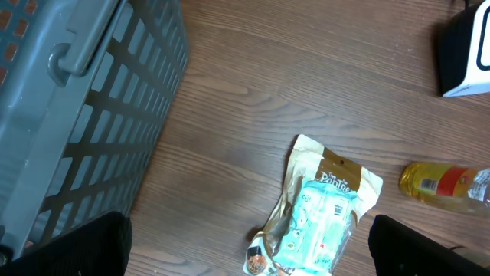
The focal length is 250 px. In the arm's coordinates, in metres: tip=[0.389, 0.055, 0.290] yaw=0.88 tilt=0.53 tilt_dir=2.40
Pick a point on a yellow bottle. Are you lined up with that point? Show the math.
Yellow bottle: pixel (449, 184)
Where the gripper would land: (239, 174)
Offset right in the picture ~ 0.265 m
Offset up in the picture ~ -0.005 m
Picture right, in the arm's axes = (cos(yaw), sin(yaw)) = (cos(0.88), sin(0.88)) = (0.637, 0.771)
Picture up, in the arm's axes = (-sin(yaw), cos(yaw)) = (-0.771, 0.637)
Move = offset right * picture right + offset up * picture up = 0.265 * (0.637, 0.771) + (-0.005) * (-0.771, 0.637) = (0.173, 0.201) m
New position = tip + move = (0.389, 0.055) + (0.173, 0.201) = (0.562, 0.256) m
Distance to move = sqrt(0.173**2 + 0.201**2) = 0.265 m
Lined up (within 0.02 m)? 0.265 >= 0.02, so no
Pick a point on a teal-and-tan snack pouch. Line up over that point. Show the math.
Teal-and-tan snack pouch: pixel (321, 207)
Where the gripper would land: (239, 174)
Offset right in the picture ~ 0.112 m
Offset up in the picture ~ -0.040 m
Picture right, in the arm's axes = (cos(yaw), sin(yaw)) = (cos(0.88), sin(0.88)) = (0.637, 0.771)
Picture up, in the arm's axes = (-sin(yaw), cos(yaw)) = (-0.771, 0.637)
Move = offset right * picture right + offset up * picture up = 0.112 * (0.637, 0.771) + (-0.040) * (-0.771, 0.637) = (0.102, 0.061) m
New position = tip + move = (0.389, 0.055) + (0.102, 0.061) = (0.491, 0.116) m
Distance to move = sqrt(0.102**2 + 0.061**2) = 0.119 m
Already lined up (within 0.02 m)? 0.119 >= 0.02, so no
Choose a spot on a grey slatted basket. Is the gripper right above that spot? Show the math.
Grey slatted basket: pixel (69, 115)
Where the gripper would land: (239, 174)
Offset right in the picture ~ -0.098 m
Offset up in the picture ~ 0.048 m
Picture right, in the arm's axes = (cos(yaw), sin(yaw)) = (cos(0.88), sin(0.88)) = (0.637, 0.771)
Picture up, in the arm's axes = (-sin(yaw), cos(yaw)) = (-0.771, 0.637)
Move = offset right * picture right + offset up * picture up = -0.098 * (0.637, 0.771) + 0.048 * (-0.771, 0.637) = (-0.099, -0.045) m
New position = tip + move = (0.389, 0.055) + (-0.099, -0.045) = (0.290, 0.010) m
Distance to move = sqrt((-0.099)**2 + (-0.045)**2) = 0.109 m
Lined up (within 0.02 m)? 0.109 >= 0.02, so no
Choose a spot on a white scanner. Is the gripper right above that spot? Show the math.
White scanner: pixel (467, 50)
Where the gripper would land: (239, 174)
Offset right in the picture ~ 0.311 m
Offset up in the picture ~ 0.176 m
Picture right, in the arm's axes = (cos(yaw), sin(yaw)) = (cos(0.88), sin(0.88)) = (0.637, 0.771)
Picture up, in the arm's axes = (-sin(yaw), cos(yaw)) = (-0.771, 0.637)
Move = offset right * picture right + offset up * picture up = 0.311 * (0.637, 0.771) + 0.176 * (-0.771, 0.637) = (0.062, 0.352) m
New position = tip + move = (0.389, 0.055) + (0.062, 0.352) = (0.451, 0.407) m
Distance to move = sqrt(0.062**2 + 0.352**2) = 0.357 m
Lined up (within 0.02 m)? 0.357 >= 0.02, so no
